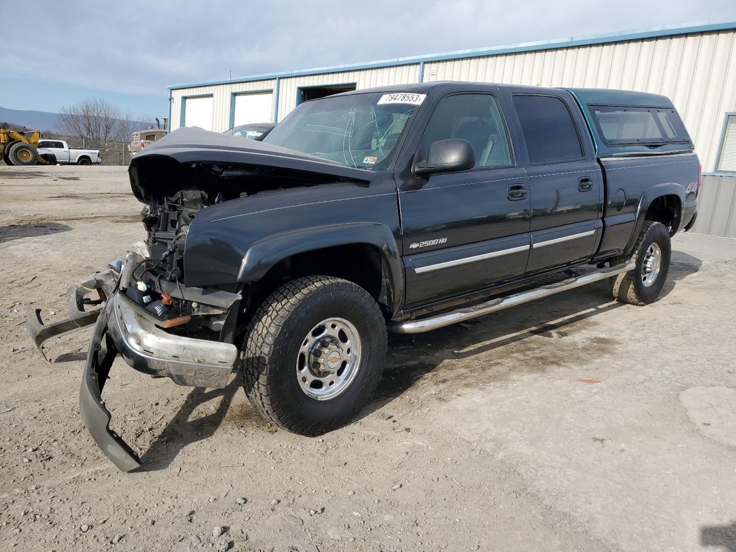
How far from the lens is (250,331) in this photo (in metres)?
2.94

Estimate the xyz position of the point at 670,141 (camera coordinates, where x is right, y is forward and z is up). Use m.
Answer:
(3.19, 5.80, 1.42)

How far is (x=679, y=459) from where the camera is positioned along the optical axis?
298 cm

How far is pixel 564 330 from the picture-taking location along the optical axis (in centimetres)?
511

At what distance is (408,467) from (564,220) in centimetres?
253

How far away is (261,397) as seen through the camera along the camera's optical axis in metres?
2.88

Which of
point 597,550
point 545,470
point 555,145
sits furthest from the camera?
point 555,145

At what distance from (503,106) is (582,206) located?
112cm

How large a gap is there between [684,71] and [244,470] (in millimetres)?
11958

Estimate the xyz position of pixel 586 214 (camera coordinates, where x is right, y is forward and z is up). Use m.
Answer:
(1.84, 4.62, 0.52)

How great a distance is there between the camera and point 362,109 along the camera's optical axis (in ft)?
13.1

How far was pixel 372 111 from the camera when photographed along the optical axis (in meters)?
3.90

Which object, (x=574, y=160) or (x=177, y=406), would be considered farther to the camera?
(x=574, y=160)

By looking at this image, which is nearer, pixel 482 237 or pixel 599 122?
pixel 482 237

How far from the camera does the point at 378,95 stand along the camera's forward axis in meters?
4.03

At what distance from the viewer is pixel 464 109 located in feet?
12.9

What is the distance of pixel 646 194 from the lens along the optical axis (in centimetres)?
521

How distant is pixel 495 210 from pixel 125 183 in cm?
1950

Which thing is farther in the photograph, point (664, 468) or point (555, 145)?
point (555, 145)

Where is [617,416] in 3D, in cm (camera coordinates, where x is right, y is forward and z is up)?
(156, 345, -88)

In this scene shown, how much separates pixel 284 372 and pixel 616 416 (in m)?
2.11

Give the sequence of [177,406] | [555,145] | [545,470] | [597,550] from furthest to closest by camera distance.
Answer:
1. [555,145]
2. [177,406]
3. [545,470]
4. [597,550]

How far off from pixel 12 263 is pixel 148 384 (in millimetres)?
4051
